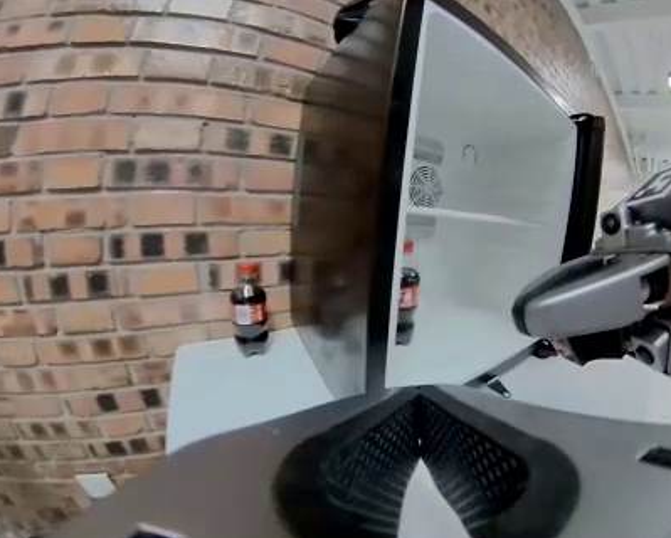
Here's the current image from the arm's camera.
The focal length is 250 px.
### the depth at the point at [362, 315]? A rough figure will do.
0.22 m.

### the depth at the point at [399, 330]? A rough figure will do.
0.36 m.

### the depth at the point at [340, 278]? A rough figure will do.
0.27 m.

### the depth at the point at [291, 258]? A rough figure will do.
0.50 m.

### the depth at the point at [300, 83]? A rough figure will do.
0.42 m.

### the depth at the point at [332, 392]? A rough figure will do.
0.34 m.

